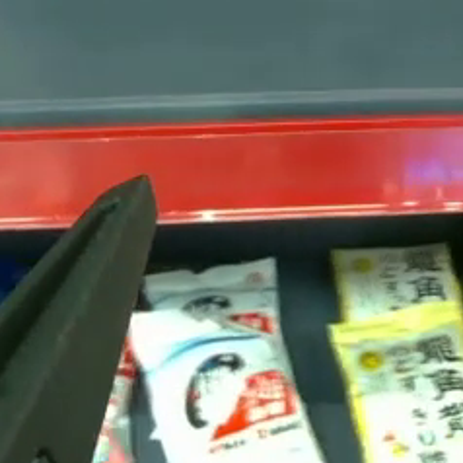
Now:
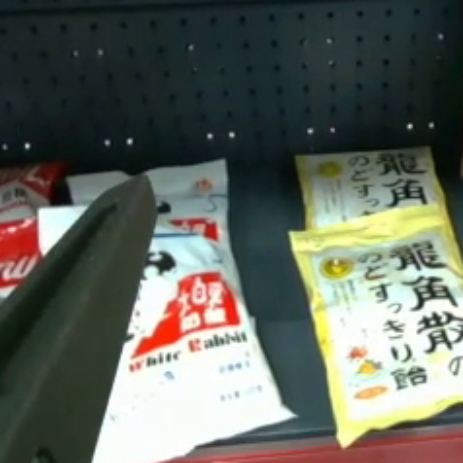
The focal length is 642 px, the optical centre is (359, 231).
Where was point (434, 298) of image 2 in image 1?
[453, 389]
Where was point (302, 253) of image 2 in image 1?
[342, 346]
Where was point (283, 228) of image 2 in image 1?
[323, 318]
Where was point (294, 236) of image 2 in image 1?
[335, 329]
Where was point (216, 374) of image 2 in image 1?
[278, 456]
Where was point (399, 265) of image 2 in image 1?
[423, 359]
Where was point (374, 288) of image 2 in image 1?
[403, 380]
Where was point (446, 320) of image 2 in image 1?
[462, 409]
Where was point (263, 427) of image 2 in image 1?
out of view
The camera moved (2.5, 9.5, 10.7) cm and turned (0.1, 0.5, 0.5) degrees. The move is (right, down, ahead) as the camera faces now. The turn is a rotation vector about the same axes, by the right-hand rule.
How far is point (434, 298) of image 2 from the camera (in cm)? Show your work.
Same point in image 1: (453, 389)
Lens distortion: small
Without the rotation = (453, 389) rotated by (-0.1, -0.5, -0.5) degrees = (449, 389)
Shift in y = 389 - 298 = 91 px
Pixels from centre = 389 - 231 = 158 px
Depth = (focal length · move down - pixels from centre · move ahead) / shift = (642 · 9.5 - 158 · 10.7) / 91 = (6099 - 1690.6) / 91 = 4408.4 / 91 = 48.4 cm
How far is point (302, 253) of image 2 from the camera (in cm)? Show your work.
Same point in image 1: (342, 346)
Lens distortion: small
Without the rotation = (342, 346) rotated by (-0.1, -0.5, -0.5) degrees = (337, 347)
Shift in y = 347 - 253 = 94 px
Pixels from centre = 347 - 231 = 116 px
Depth = (focal length · move down - pixels from centre · move ahead) / shift = (642 · 9.5 - 116 · 10.7) / 94 = (6099 - 1241.2) / 94 = 4857.8 / 94 = 51.7 cm
